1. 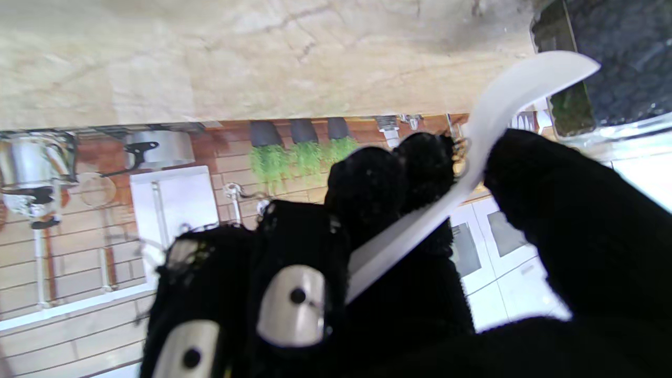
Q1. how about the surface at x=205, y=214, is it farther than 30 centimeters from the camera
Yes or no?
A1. Yes

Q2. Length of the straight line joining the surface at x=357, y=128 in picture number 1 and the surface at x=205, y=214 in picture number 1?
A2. 36.9 centimeters

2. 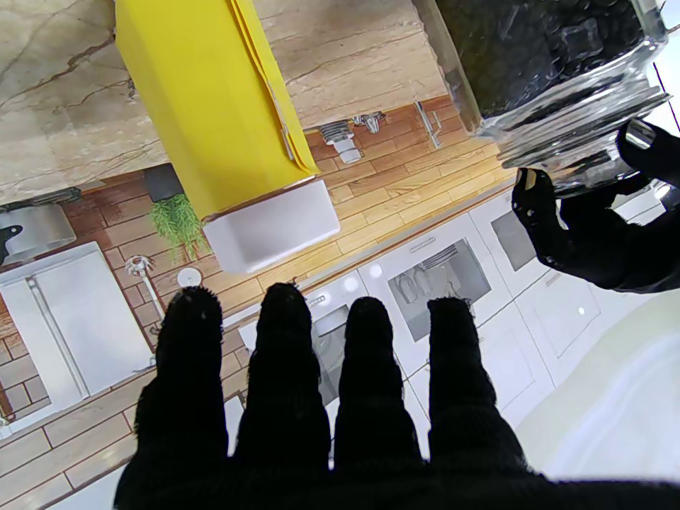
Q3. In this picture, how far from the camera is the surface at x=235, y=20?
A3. Approximately 18.1 centimeters.

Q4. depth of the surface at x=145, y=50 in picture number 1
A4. The depth is 19.3 centimeters.

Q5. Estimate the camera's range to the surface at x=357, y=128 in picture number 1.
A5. Somewhere near 65.5 centimeters.

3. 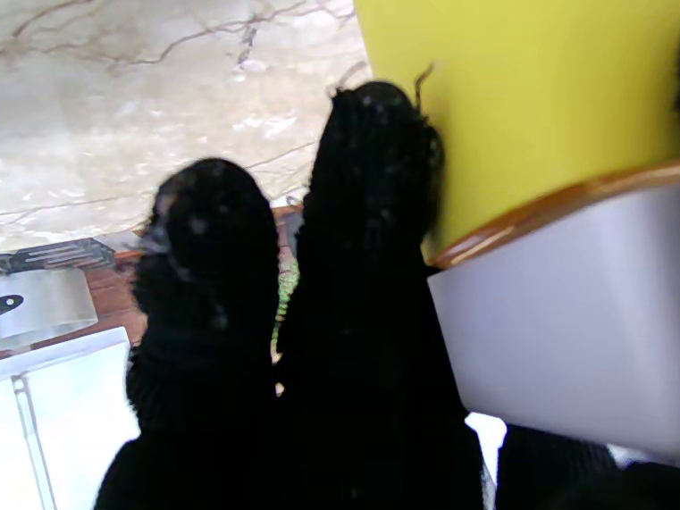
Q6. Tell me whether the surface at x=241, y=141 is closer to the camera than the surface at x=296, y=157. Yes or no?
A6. Yes

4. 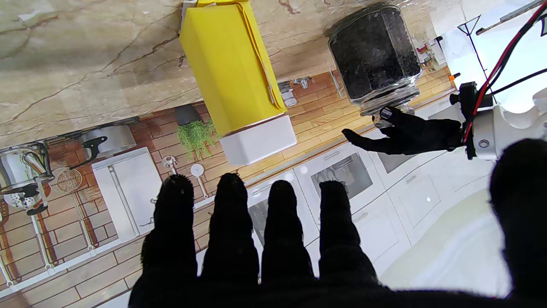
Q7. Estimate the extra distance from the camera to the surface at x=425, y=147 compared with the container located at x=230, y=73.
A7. 16.5 centimeters.

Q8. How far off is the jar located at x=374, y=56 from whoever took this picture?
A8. Its depth is about 34.8 centimeters.

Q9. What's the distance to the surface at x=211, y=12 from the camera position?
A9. 19.2 centimeters or so.

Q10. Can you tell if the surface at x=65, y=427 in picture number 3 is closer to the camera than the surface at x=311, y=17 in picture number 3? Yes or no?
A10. No

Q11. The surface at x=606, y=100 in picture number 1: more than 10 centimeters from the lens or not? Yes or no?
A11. Yes

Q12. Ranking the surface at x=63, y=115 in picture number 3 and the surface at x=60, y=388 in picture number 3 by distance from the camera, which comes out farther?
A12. the surface at x=60, y=388 in picture number 3

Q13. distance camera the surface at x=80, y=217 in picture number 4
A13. Looks like 46.1 centimeters.

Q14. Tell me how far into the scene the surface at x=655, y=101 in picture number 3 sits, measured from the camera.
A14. About 5.9 centimeters from the camera.

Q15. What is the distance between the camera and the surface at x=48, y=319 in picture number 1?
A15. It's 36.9 centimeters away.

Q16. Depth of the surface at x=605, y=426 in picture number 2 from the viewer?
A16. Somewhere near 84.4 centimeters.

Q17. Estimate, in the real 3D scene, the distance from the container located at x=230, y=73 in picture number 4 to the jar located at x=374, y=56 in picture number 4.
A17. I get 25.2 centimeters.

